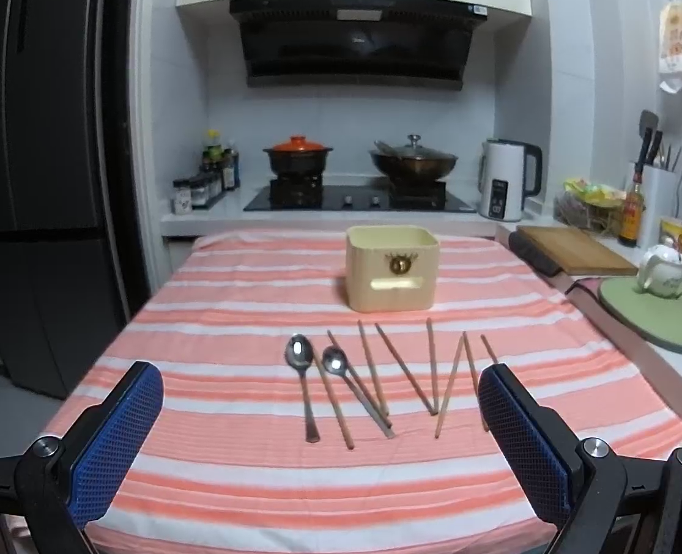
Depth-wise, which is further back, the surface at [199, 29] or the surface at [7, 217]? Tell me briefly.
The surface at [199, 29], by depth.
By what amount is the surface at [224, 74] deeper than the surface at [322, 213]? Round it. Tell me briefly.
Approximately 28 cm.
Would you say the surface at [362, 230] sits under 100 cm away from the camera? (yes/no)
yes
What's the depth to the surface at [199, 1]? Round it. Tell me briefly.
96 cm, roughly.
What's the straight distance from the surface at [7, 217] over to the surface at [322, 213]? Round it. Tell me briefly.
119 cm or so.
